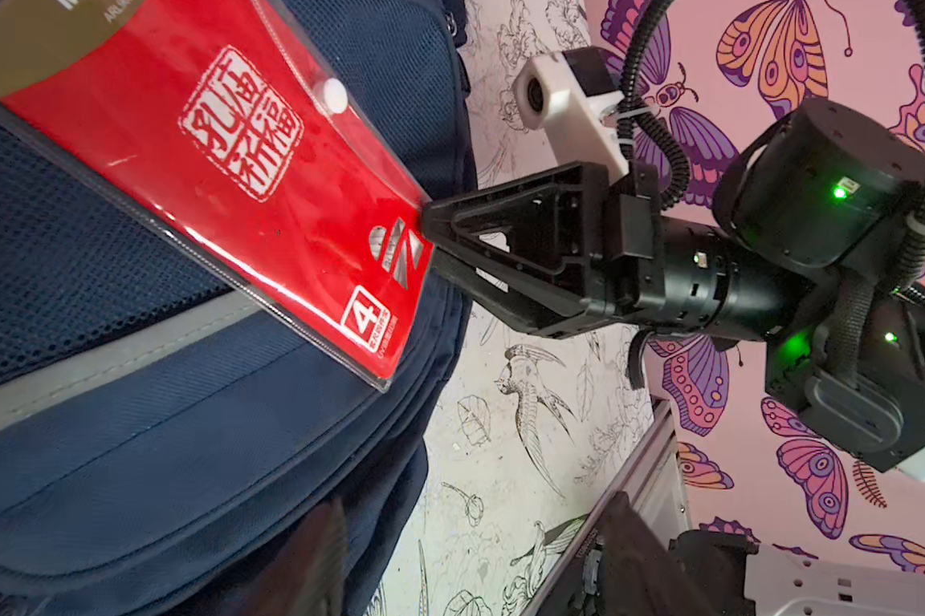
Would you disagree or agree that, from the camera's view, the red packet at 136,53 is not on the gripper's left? disagree
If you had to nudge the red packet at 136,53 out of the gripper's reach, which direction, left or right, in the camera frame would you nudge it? left
